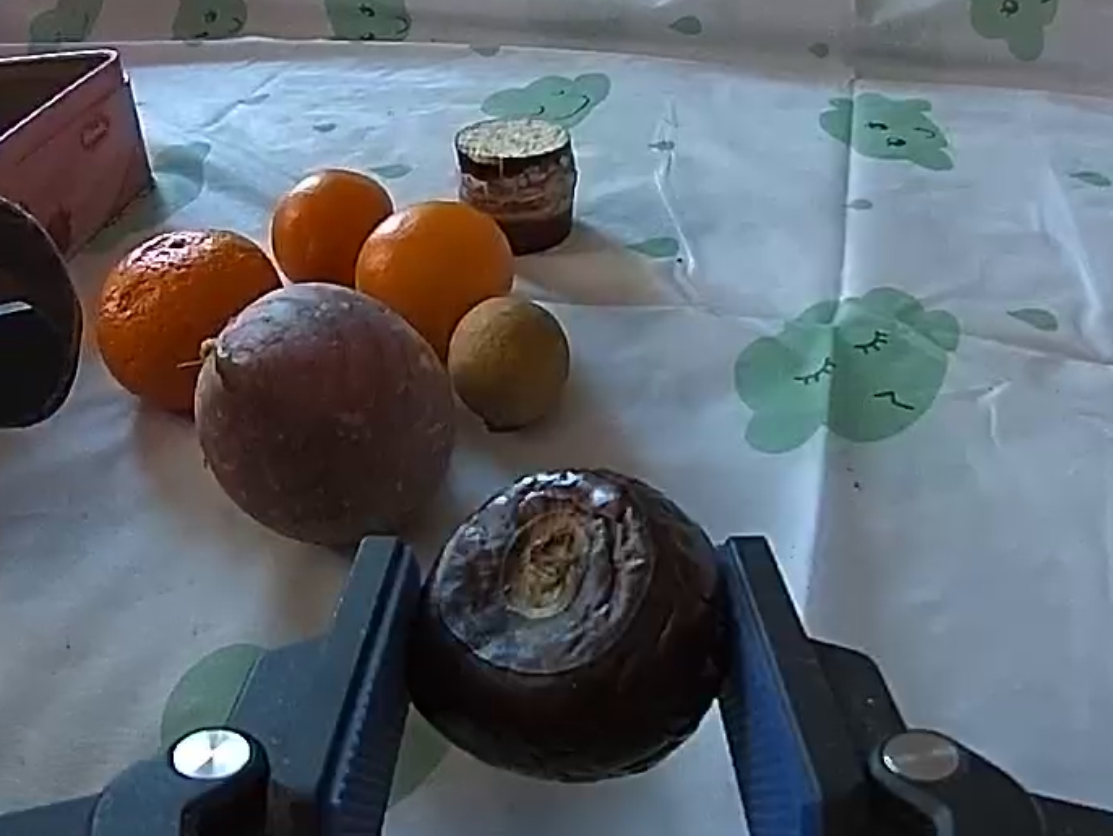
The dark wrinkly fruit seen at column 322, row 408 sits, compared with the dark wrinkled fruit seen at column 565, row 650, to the left in the photo.
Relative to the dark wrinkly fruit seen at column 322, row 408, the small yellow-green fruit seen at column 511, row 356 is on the right in the image.
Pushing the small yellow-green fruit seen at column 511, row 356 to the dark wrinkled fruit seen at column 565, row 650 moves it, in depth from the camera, closer
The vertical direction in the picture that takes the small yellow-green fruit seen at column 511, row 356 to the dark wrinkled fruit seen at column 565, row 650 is down.
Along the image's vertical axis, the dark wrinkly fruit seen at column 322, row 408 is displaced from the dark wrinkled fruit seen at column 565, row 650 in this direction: up.
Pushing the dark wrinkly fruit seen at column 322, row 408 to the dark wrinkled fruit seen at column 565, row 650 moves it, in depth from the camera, closer
